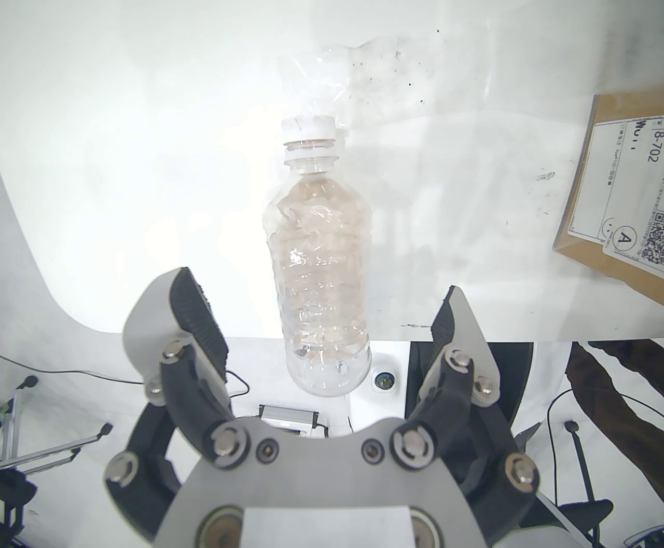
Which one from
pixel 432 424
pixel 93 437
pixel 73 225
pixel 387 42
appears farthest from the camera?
pixel 93 437

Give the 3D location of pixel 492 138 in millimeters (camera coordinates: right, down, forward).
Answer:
(114, -92, 159)

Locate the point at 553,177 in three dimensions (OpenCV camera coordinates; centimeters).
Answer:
(16.6, -7.1, 16.7)

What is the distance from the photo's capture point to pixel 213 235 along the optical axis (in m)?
0.199

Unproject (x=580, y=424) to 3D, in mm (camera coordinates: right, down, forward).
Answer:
(1345, 770, 1154)

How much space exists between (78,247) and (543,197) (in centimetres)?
38.5

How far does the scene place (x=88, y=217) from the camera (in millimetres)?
197

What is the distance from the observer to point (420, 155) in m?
0.167

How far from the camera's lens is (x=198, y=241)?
0.662 feet

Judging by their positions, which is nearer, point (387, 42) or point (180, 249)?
point (387, 42)

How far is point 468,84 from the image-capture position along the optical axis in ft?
0.481

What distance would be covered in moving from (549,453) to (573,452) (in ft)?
0.520

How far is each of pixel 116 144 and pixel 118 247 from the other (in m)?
0.085

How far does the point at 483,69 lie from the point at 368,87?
0.234 ft

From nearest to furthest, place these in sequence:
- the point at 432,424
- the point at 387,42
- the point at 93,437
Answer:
the point at 432,424 < the point at 387,42 < the point at 93,437

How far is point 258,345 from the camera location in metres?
1.004

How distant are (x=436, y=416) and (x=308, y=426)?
1.211 metres

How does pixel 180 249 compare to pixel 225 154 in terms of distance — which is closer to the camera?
pixel 225 154

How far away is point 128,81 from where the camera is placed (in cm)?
15.3

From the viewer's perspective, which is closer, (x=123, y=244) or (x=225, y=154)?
(x=225, y=154)

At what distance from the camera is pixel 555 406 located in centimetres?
112.4

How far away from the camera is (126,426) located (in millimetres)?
1278

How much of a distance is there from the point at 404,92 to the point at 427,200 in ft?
0.234
